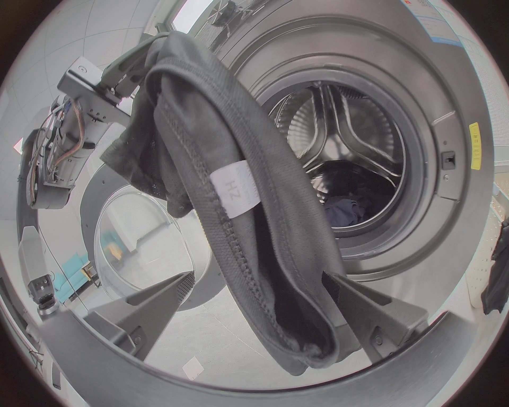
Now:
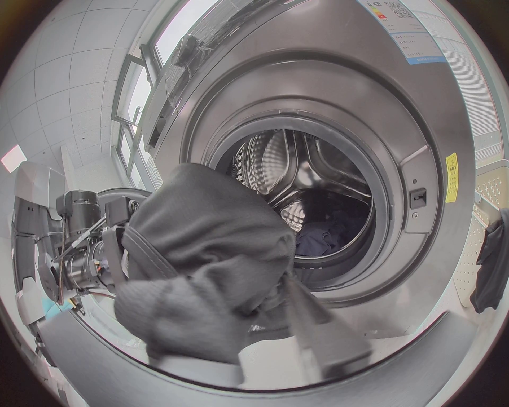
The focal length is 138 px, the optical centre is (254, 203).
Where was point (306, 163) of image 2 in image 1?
[334, 136]
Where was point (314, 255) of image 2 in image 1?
[339, 225]
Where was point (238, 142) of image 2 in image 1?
[278, 93]
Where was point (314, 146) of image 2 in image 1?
[344, 116]
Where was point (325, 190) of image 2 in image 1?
[353, 164]
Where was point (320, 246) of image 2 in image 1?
[346, 217]
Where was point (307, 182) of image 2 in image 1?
[333, 156]
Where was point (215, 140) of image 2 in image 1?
[253, 94]
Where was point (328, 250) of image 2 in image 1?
[354, 221]
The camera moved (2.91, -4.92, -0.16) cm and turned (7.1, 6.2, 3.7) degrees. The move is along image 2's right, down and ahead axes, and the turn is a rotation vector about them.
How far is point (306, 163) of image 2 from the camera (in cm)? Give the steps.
Match in image 1: (334, 136)
Lens distortion: too large to triangulate
Estimated depth ≈ 40.8 cm
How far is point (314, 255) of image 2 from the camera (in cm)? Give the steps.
Match in image 1: (339, 225)
Lens distortion: too large to triangulate
Estimated depth ≈ 31.8 cm
